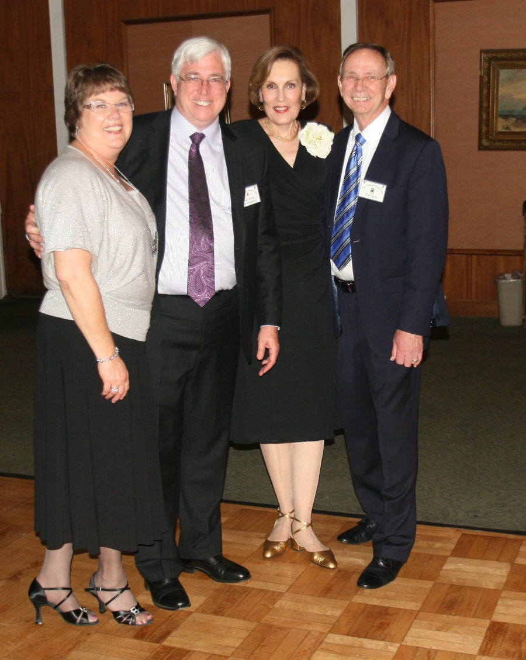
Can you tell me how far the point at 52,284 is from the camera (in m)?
2.38

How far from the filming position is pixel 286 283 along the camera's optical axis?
2947 mm

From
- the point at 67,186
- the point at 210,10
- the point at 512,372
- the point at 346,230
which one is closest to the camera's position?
the point at 67,186

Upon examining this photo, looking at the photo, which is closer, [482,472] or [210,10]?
[482,472]

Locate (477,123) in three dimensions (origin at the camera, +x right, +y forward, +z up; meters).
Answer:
(2.03, 7.57, 1.95)

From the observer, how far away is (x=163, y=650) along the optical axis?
8.07ft

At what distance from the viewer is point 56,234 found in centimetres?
224

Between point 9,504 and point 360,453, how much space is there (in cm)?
167

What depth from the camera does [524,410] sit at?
4934 mm

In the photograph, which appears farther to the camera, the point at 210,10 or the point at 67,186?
the point at 210,10

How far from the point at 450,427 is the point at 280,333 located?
204cm

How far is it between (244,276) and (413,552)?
4.21 feet

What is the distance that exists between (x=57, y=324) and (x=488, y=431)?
2952 mm

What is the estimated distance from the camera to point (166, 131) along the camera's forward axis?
2650mm

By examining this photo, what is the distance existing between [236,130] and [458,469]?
6.99 ft

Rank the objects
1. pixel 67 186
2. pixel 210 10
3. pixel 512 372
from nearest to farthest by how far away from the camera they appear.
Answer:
pixel 67 186 → pixel 512 372 → pixel 210 10

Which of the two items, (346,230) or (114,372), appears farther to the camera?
(346,230)

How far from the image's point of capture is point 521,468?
13.1 ft

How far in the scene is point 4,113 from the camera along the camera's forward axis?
913cm

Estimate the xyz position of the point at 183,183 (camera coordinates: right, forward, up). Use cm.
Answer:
(-26, 263, 48)

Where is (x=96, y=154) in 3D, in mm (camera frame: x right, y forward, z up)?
(-499, 2406, 526)

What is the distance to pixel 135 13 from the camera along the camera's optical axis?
27.6 ft

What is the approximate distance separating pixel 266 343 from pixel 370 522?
3.03ft
